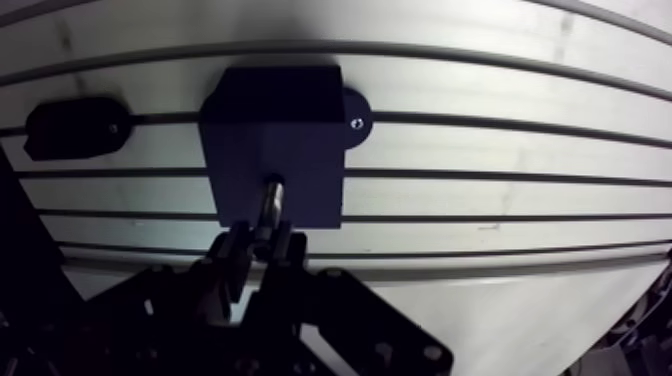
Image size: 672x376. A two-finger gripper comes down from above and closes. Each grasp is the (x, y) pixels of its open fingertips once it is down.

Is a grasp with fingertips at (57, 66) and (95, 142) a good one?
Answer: No

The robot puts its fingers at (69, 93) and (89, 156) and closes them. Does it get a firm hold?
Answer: Yes

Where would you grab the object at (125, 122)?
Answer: [[59, 90], [83, 160]]

